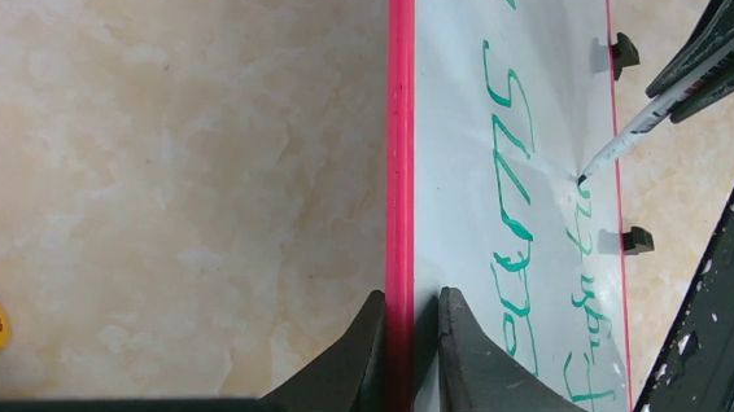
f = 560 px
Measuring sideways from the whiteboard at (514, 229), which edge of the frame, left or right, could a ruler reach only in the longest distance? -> left
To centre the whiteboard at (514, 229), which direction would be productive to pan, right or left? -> right
